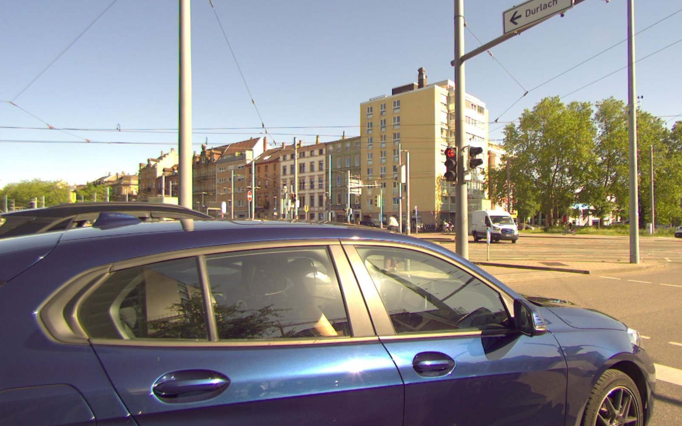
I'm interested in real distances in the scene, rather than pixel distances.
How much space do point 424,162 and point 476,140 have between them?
47.8 ft

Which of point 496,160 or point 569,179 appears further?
point 496,160

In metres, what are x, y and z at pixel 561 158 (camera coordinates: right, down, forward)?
(32.76, -7.77, 62.34)

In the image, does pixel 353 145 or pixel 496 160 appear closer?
pixel 496 160

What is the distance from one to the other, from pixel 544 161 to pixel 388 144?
82.7ft

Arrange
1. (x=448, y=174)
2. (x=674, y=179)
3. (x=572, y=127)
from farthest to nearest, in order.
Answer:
(x=674, y=179) → (x=572, y=127) → (x=448, y=174)

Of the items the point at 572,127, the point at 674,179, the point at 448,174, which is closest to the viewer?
the point at 448,174

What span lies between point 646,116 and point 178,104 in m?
83.0

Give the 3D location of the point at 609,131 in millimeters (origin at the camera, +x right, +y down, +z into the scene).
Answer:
(38502, -11135, 59995)

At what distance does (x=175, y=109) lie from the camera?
8512 millimetres

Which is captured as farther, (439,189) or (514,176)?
(439,189)

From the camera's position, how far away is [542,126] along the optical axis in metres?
58.7

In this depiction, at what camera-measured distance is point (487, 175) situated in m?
68.9

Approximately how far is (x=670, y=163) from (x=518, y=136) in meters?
21.7

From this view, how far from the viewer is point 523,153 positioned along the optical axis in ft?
215

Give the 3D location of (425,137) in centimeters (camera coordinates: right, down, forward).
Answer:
(1380, -1180, 6873)

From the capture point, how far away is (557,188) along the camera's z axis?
204ft

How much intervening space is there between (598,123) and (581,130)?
14.0m

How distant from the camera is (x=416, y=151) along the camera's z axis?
6981cm

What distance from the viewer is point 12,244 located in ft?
4.59

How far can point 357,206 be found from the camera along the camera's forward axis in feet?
258

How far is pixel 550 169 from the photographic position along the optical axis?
72076 mm

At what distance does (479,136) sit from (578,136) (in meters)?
22.1
